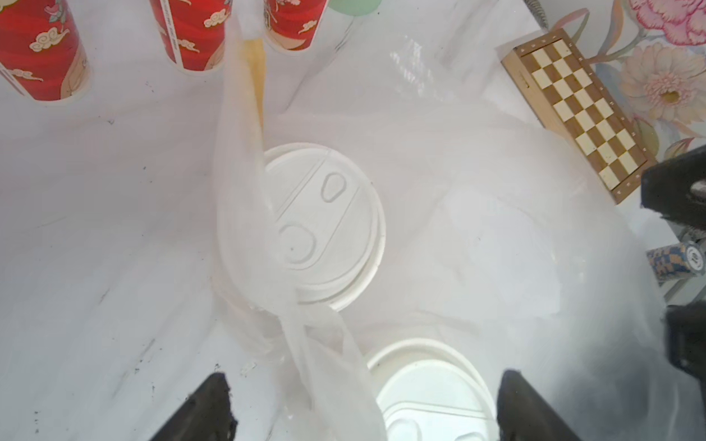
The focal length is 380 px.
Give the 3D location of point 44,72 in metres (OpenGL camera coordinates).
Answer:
(-0.244, 0.111, -0.298)

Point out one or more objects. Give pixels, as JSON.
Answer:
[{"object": "loose bag handle", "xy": [329, 377]}]

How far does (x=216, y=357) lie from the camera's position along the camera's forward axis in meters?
0.331

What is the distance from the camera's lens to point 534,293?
43.6 cm

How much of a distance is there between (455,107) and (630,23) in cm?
32.5

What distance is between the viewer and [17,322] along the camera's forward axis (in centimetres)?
29.9

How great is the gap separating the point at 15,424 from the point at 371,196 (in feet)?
0.974

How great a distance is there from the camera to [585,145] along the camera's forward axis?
0.491m

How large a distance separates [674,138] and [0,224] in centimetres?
81.2

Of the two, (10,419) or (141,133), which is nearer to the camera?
(10,419)

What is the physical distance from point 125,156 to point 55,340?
147mm

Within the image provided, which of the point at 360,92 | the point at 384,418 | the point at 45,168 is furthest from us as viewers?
the point at 360,92

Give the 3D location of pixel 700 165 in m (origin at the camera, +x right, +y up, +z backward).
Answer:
(0.113, 0.017, -0.117)

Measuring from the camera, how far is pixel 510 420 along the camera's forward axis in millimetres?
92

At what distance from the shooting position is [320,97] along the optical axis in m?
0.421

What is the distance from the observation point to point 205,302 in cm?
33.8

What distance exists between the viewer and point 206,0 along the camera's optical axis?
290mm

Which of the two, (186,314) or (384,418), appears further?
(186,314)
